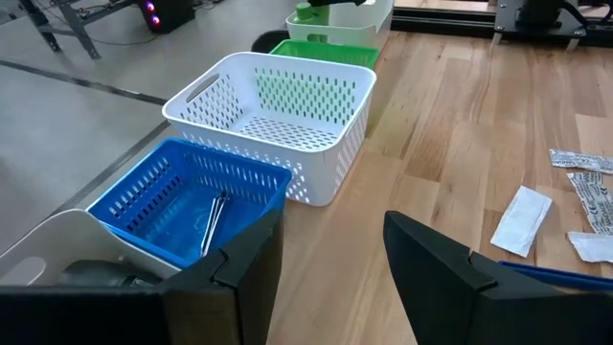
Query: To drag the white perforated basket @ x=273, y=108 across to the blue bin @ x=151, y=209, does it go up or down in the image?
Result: Down
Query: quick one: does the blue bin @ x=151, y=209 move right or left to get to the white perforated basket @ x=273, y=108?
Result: Right
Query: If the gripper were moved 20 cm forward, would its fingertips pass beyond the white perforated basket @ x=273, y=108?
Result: No
